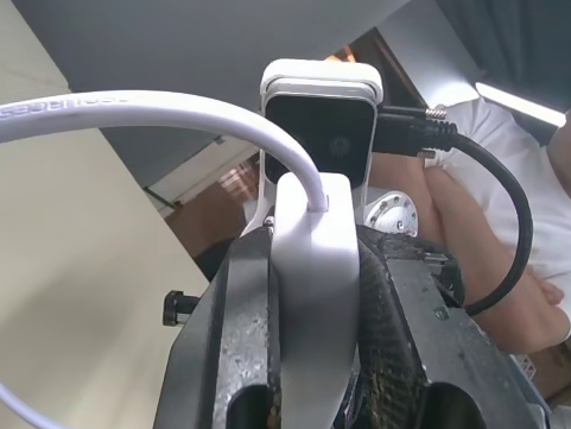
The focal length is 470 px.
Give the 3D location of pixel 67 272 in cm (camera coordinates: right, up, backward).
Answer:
(-15.4, -4.1, -32.5)

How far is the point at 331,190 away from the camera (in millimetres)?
88

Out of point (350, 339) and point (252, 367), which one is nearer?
point (252, 367)

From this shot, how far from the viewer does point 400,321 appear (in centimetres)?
6.7

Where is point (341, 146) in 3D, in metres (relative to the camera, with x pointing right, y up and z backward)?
(0.020, 0.025, -0.171)

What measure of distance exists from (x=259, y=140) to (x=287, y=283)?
27 mm

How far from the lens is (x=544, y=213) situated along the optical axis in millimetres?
838

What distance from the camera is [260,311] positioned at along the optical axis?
69 millimetres

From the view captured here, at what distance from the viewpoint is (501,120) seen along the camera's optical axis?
859 mm

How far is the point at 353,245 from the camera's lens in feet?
0.271

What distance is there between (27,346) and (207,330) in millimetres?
228

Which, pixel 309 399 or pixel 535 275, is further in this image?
pixel 535 275

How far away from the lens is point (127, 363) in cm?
32.7

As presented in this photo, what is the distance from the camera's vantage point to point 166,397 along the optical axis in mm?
61

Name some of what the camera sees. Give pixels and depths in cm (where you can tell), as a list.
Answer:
- small white switch [315, 294]: 8.3 cm
- thin white cord [106, 115]

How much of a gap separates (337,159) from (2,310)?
7.89 inches

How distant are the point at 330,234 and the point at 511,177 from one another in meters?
0.142

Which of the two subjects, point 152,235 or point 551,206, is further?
point 551,206
